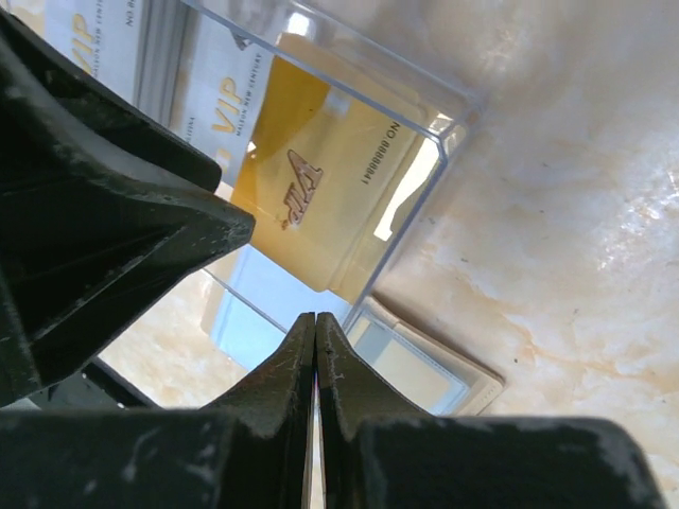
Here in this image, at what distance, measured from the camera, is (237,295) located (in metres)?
0.266

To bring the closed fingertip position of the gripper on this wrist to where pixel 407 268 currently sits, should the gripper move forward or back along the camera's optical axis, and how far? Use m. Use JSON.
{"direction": "forward", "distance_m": 0.065}

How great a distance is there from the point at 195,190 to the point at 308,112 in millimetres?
54

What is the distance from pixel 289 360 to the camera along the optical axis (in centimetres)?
10.1

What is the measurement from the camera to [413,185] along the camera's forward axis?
156 mm

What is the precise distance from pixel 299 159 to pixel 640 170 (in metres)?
0.117

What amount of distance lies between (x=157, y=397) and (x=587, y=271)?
1.083 feet

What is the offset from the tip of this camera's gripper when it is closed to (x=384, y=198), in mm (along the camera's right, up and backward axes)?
(23, 41, -12)

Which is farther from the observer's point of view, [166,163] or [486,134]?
[486,134]

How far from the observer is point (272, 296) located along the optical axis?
0.251 metres

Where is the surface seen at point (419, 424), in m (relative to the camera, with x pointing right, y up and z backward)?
(0.006, -0.012, -0.033)

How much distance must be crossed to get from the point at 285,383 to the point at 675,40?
15.1 cm

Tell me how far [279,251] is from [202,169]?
0.049 meters

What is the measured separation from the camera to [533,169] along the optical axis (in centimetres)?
17.2

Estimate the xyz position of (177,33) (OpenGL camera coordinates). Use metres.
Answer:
(-0.072, 0.098, -0.202)

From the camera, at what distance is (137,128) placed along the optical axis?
12.9 cm

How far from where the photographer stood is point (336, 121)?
6.06 inches

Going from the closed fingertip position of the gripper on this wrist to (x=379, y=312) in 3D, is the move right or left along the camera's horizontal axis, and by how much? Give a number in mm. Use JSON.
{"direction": "right", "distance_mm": 27}

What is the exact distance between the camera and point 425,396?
0.780 ft

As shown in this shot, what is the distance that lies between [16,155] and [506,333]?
0.626 feet

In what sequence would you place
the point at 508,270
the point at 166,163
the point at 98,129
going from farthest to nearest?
the point at 508,270
the point at 166,163
the point at 98,129

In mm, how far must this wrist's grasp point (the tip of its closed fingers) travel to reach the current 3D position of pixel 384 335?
94

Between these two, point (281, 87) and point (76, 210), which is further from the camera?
point (281, 87)

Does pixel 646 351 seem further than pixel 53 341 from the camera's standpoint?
Yes

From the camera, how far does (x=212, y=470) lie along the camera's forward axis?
0.031 m

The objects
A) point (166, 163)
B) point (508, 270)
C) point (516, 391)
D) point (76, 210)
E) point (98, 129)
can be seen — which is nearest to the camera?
point (76, 210)

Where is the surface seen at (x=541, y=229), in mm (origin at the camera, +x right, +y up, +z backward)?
(79, 10, -180)
